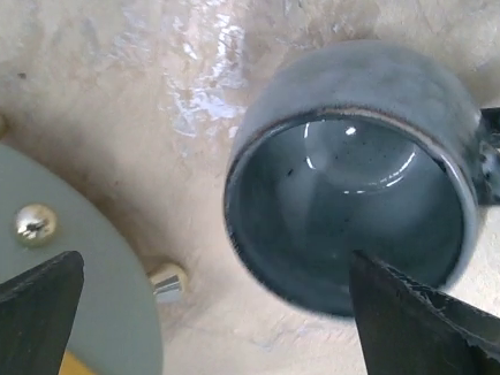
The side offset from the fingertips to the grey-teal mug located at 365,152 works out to 69 millimeters to the right.
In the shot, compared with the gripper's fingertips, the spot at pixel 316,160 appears higher.
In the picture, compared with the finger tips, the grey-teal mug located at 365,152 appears higher.
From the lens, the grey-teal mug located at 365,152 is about 214 millimeters away.
